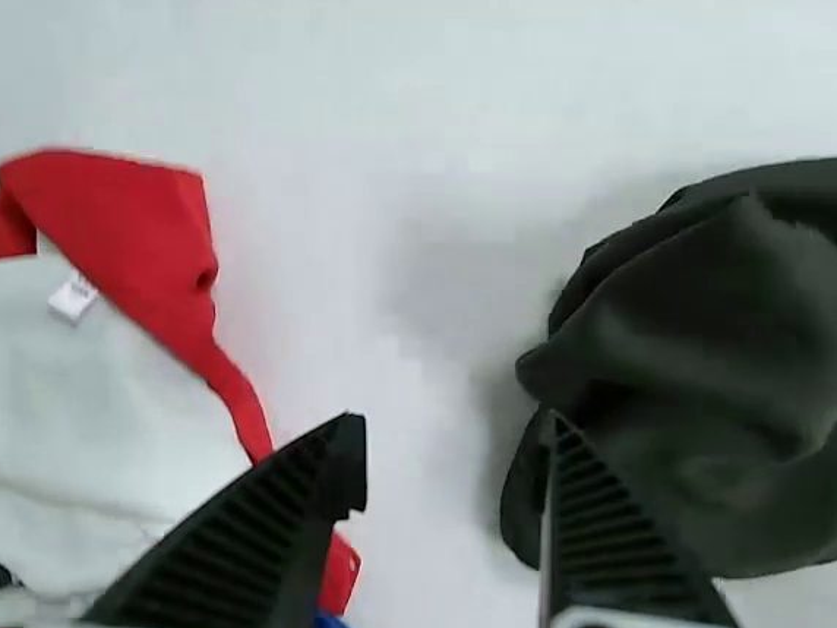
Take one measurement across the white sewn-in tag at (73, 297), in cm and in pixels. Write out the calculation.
Actual size ≈ 1.7 cm
Edge pixels: (58, 315), (88, 281)
Apparent size = √((88 − 58)² + (315 − 281)²) = 45 px
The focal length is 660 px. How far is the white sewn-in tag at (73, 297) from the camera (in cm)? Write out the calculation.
Distance from the camera = focal length × actual size / apparent size = 660 × 1.7 / 45 = 24.9 cm
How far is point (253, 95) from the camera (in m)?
0.28
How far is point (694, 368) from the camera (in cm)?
17.4
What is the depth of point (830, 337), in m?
0.16
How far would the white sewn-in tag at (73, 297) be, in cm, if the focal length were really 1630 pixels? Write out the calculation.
Distance from the camera = focal length × actual size / apparent size = 1630 × 1.7 / 45 = 61.6 cm
